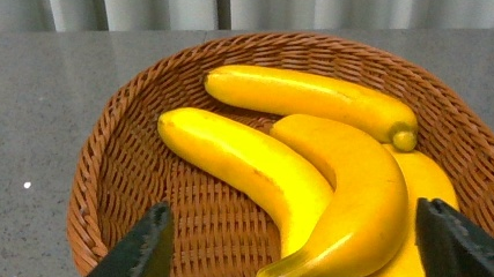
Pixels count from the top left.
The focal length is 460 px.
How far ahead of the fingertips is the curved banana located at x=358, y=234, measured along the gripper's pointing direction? 8.2 centimeters.
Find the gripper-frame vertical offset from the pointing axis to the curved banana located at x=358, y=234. 9.0 centimeters down.
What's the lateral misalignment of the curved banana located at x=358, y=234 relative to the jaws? 4.7 centimeters right.
